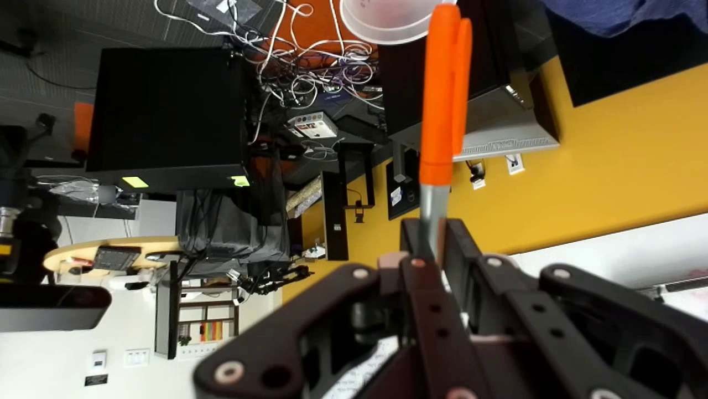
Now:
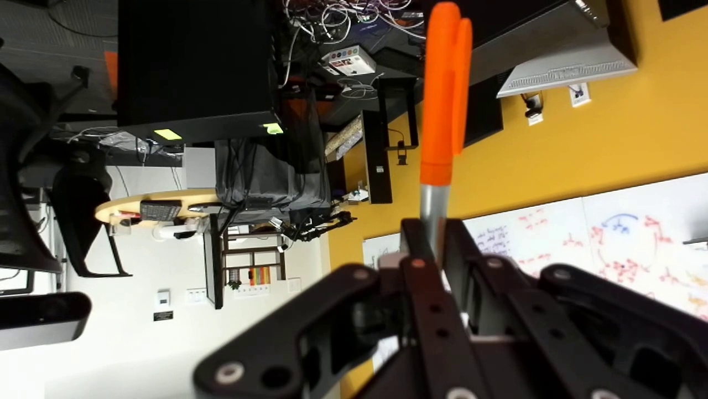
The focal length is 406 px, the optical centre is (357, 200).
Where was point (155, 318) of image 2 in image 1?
[86, 382]
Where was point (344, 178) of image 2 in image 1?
[302, 236]
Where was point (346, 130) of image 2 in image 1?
[306, 189]
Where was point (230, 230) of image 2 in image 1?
[183, 284]
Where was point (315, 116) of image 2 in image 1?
[279, 173]
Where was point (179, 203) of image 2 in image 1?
[138, 250]
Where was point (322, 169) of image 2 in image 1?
[283, 223]
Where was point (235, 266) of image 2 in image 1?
[186, 320]
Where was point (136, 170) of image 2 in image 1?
[85, 222]
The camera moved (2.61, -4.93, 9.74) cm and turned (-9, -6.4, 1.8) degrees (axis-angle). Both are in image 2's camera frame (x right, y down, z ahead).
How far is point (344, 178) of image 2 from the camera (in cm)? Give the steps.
Match in image 1: (302, 236)
Lens distortion: small
Corrected for the turn = (302, 236) rotated by (9, 6.4, -1.8) degrees = (348, 173)
Disparity in y = 173 - 178 = -5 px, too small to triangulate
Estimated depth ≈ 356.4 cm
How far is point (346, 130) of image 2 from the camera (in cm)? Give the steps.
Match in image 1: (306, 189)
Lens distortion: small
Corrected for the turn = (306, 189) rotated by (9, 6.4, -1.8) degrees = (350, 126)
Disparity in x = 350 - 346 = 4 px, too small to triangulate
Estimated depth ≈ 307.4 cm
